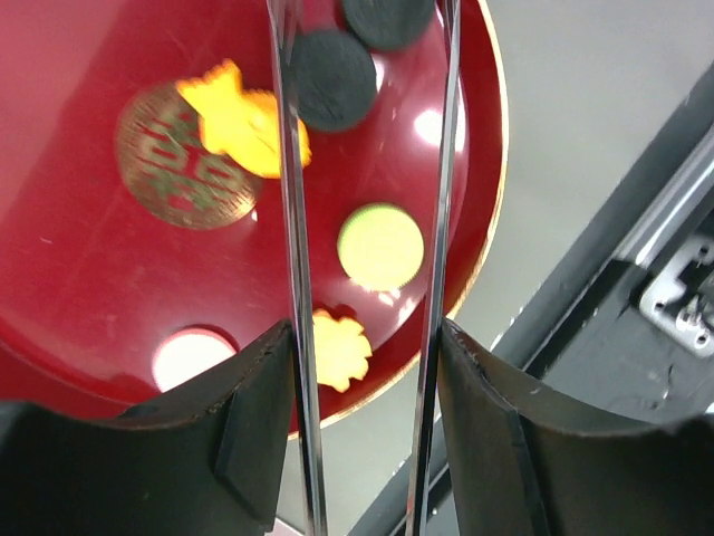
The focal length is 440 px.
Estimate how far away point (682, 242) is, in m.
0.254
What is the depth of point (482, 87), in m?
0.210
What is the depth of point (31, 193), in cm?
20.7
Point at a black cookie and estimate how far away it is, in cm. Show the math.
Location: (336, 73)
Opposite edges: (328, 30), (342, 129)
Size in pixels = √((342 − 328)² + (129 − 30)²) = 100 px
Physical size ≈ 4.4 cm
Depth = focal length × physical size / size in pixels = 440 × 4.4 / 100 = 19.4 cm
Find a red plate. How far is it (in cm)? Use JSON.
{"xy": [137, 239], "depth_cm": 21.8}
